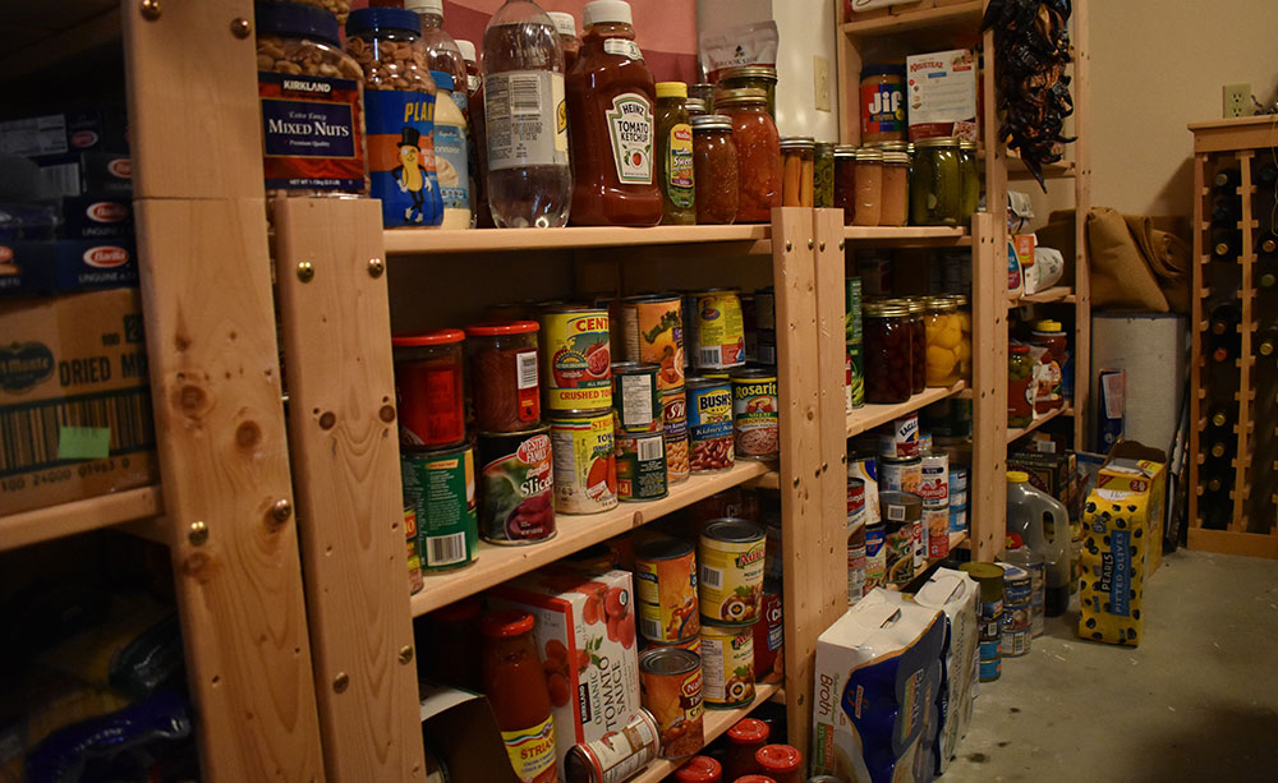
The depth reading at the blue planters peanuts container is one hundred sixteen centimetres.
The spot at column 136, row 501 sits ninety-nine centimetres from the camera.
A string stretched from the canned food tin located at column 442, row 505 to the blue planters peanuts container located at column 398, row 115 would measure thirty-seven centimetres.
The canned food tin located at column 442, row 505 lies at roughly one hundred twenty-four centimetres from the camera.
